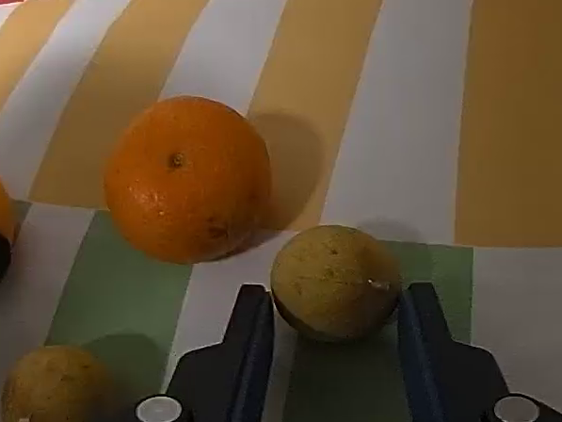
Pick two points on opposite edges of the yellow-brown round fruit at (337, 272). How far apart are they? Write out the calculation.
Actual size ≈ 2.5 cm
Opposite edges: (317, 341), (351, 228)
Size in the image = √((351 - 317)² + (341 - 228)²) = 118 px
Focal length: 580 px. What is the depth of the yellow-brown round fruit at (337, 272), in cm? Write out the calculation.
Distance from the camera = focal length · actual size / size in the image = 580 · 2.5 / 118 = 12.3 cm
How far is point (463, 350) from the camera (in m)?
0.095
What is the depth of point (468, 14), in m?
0.194
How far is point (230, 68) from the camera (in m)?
0.193
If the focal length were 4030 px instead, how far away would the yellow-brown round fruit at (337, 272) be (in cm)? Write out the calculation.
Distance from the camera = focal length · actual size / size in the image = 4030 · 2.5 / 118 = 85.4 cm
